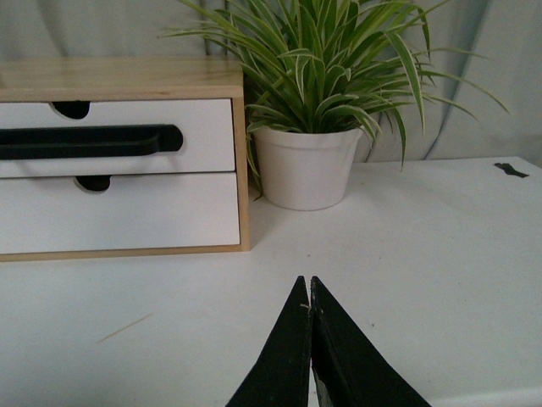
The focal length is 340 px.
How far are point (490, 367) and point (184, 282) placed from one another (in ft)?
1.055

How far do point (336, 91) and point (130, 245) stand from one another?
0.338 metres

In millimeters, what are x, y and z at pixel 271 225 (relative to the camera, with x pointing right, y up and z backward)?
(0, -26, -510)

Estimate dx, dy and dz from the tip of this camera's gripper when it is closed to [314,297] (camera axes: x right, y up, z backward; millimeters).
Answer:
(3, -1, 13)

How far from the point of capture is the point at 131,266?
42.5cm

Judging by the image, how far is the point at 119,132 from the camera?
13.25 inches

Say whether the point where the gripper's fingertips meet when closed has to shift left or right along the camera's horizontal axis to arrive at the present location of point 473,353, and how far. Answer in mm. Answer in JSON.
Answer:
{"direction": "right", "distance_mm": 182}

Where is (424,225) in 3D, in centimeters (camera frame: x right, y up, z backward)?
(23.1, -2.8, -50.5)

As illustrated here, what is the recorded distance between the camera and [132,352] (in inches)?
12.52

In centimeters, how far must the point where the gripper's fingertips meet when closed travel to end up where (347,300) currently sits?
29.6

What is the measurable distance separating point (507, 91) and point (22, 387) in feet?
2.785

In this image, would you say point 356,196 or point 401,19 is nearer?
point 401,19

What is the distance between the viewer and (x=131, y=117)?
339mm

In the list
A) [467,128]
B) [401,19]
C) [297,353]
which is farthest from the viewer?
[467,128]

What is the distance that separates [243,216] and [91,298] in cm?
19.6

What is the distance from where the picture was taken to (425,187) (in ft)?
2.012

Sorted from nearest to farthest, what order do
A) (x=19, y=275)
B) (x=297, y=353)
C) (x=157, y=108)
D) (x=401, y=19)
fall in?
(x=297, y=353), (x=157, y=108), (x=19, y=275), (x=401, y=19)

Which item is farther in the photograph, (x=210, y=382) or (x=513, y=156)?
(x=513, y=156)

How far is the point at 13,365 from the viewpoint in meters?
0.308

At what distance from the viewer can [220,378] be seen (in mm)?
295

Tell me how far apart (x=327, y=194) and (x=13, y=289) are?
43.1cm

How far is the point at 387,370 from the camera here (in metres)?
0.064

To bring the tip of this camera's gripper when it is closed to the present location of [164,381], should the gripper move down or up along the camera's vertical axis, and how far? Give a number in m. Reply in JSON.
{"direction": "down", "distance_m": 0.129}

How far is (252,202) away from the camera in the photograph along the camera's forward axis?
1.874 feet

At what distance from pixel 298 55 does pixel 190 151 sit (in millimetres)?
150

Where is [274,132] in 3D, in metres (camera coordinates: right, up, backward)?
(0.005, 0.103, -0.463)

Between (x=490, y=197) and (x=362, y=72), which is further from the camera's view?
(x=490, y=197)
